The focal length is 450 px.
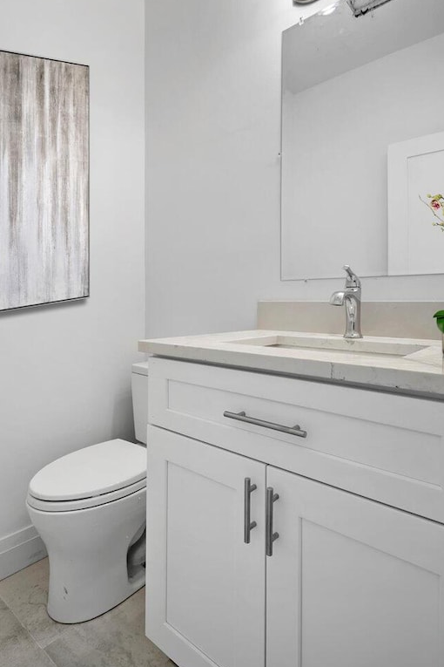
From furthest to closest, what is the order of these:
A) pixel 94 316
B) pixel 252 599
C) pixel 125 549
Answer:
pixel 94 316
pixel 125 549
pixel 252 599

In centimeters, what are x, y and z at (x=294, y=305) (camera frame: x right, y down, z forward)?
(24, -10, 151)

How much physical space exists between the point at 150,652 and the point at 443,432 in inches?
46.3

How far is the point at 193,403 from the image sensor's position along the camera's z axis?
1093 mm

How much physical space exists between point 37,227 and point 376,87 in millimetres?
1276

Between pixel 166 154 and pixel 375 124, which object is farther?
pixel 166 154

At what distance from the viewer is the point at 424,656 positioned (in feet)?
2.46

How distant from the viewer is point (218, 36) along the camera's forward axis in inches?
67.7

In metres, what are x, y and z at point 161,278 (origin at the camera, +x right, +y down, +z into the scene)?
(-0.28, -0.26, 2.05)

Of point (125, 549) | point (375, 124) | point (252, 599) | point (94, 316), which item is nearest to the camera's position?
point (252, 599)

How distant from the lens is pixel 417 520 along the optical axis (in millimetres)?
737

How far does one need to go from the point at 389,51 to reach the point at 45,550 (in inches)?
85.5

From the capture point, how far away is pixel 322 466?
851 millimetres

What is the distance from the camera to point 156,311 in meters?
2.09

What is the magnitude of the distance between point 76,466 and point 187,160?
1.29m

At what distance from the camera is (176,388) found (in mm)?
1137

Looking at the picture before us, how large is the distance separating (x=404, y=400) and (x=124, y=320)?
1.53 metres

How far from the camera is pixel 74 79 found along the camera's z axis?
1762 millimetres

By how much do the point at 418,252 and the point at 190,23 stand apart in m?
1.40

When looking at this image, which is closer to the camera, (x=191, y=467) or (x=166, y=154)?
(x=191, y=467)

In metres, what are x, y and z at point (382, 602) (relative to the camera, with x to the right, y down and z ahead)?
(0.27, 0.45, 0.79)

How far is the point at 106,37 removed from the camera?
6.19 feet

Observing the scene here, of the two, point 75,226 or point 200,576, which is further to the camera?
point 75,226
